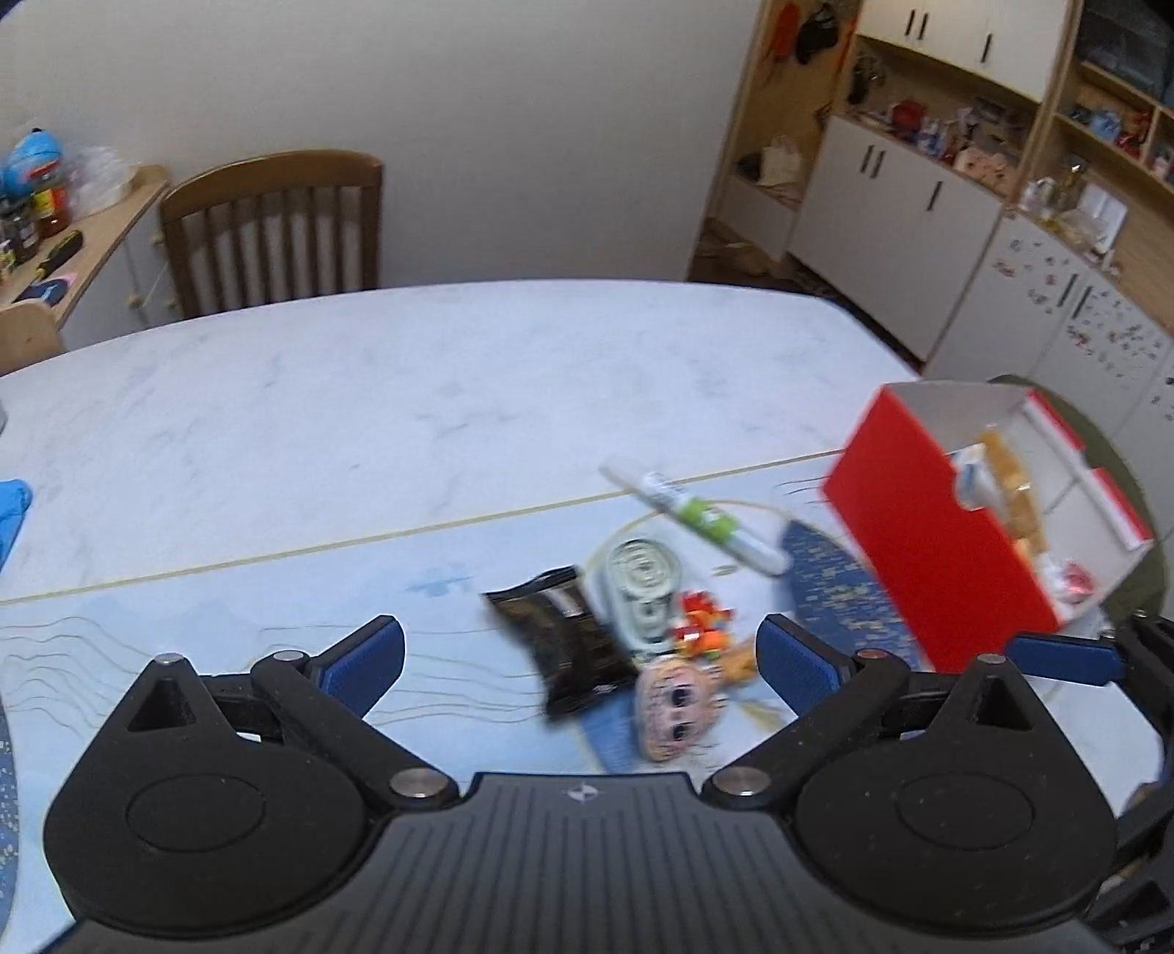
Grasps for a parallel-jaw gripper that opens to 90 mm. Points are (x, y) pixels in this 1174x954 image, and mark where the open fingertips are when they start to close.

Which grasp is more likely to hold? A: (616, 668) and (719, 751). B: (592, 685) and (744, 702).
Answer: B

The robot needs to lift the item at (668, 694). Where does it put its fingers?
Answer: [[643, 651], [696, 776]]

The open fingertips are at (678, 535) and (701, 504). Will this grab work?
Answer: Yes

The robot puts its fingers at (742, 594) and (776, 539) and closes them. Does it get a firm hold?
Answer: No

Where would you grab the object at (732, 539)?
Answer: [[660, 540], [701, 490]]

